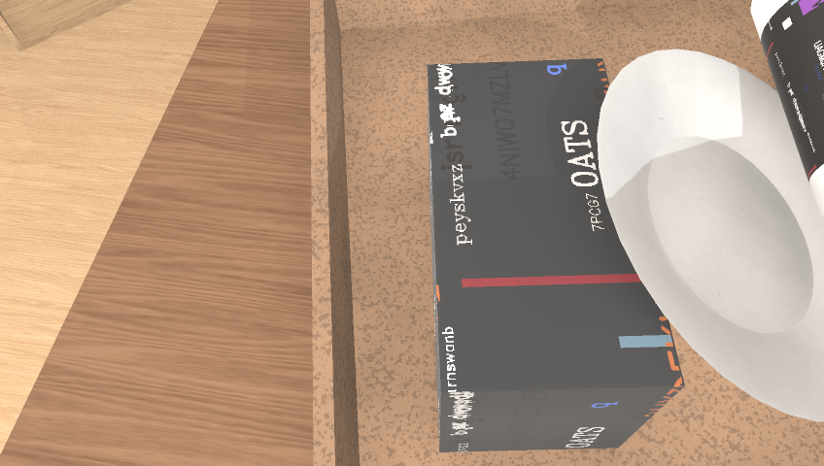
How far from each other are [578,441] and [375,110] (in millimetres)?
195

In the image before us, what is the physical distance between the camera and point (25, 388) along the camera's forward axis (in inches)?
41.80

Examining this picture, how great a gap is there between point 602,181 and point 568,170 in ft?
0.08

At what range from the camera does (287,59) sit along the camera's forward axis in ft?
1.19

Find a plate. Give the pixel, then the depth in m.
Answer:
(720,219), 0.229 m

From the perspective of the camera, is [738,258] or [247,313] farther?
[247,313]

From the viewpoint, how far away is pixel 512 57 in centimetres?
35.3

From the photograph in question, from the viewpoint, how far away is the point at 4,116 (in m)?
1.39

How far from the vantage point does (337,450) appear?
17.9 cm

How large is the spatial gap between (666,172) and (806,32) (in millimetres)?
69

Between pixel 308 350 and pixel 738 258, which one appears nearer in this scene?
pixel 738 258

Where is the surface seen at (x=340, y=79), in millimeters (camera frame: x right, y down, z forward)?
(-38, -82, 335)

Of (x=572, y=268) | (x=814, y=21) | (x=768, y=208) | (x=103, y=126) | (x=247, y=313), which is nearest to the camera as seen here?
(x=572, y=268)

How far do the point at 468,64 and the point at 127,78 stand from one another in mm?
1409

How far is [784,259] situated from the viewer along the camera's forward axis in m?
0.23

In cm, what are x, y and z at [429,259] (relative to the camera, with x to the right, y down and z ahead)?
(0.8, 1.2, 28.7)

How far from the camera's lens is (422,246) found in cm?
29.1

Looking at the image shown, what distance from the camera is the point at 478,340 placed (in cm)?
18.4
